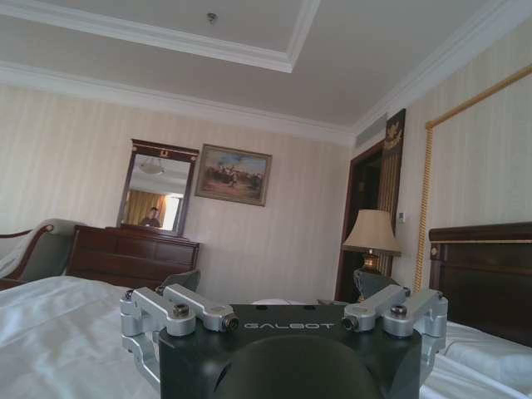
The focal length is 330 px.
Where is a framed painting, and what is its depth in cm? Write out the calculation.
Pixel: (233, 174)
Edge pixels: (198, 169), (267, 180)
Span in pixels = √((267 - 198)² + (180 - 169)²) = 70 px
Physical span ≈ 80.4 cm
Distance from the camera = focal length × physical span / span in pixels = 330 × 80.4 / 70 = 379.0 cm
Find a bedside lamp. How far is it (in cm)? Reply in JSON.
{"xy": [370, 237], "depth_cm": 240.5}
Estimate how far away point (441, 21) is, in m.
2.108
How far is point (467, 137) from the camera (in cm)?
198.3
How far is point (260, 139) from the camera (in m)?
3.874
